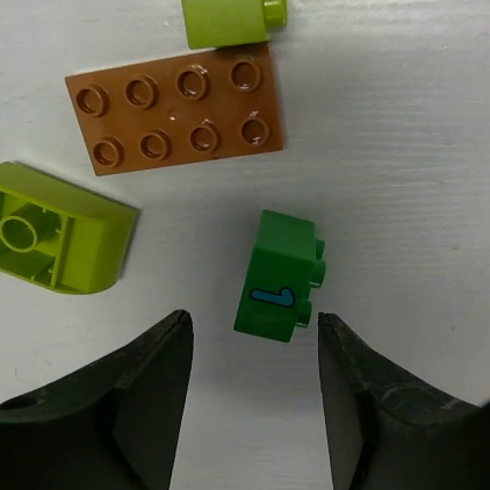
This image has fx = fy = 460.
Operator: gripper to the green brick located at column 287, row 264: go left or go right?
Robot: It's right for the green brick located at column 287, row 264.
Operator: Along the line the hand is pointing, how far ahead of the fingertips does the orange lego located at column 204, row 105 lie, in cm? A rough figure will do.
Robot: Approx. 4 cm.
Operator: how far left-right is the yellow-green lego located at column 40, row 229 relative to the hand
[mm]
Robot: 71 mm left, roughly.
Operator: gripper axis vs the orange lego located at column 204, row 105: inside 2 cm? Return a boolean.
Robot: false
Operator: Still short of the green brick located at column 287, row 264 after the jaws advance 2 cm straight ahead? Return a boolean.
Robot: false
